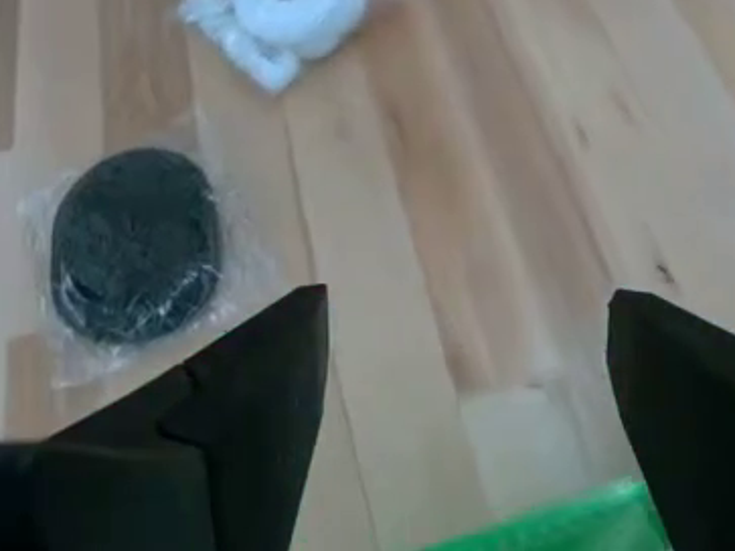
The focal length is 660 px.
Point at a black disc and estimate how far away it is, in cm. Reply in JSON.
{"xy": [136, 221], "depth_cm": 29.3}
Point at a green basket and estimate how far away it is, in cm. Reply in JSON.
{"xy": [604, 525], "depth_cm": 20.2}
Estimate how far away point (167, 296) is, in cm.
28.0
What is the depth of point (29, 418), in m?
0.262
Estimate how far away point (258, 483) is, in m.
0.073
